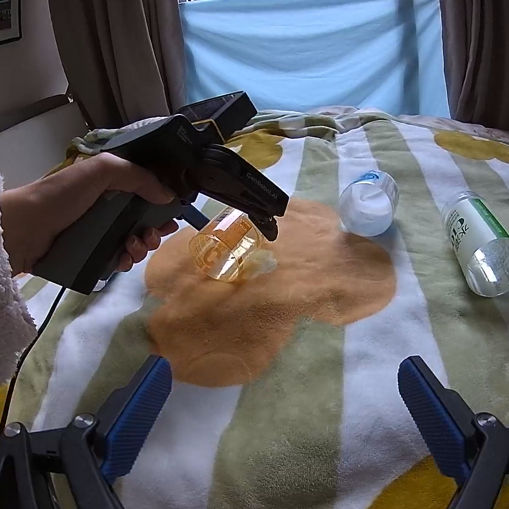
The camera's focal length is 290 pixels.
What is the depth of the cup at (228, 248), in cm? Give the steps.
Actual size: about 5.7 cm
Edges: (206, 225), (244, 265)
Size in the image = sqrt((244 - 206)^2 + (265 - 225)^2) = 55 px
Distance = focal length * actual size / size in the image = 290 * 5.7 / 55 = 30.1 cm
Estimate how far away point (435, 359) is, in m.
0.176
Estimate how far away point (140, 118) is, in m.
0.911
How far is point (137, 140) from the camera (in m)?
0.151
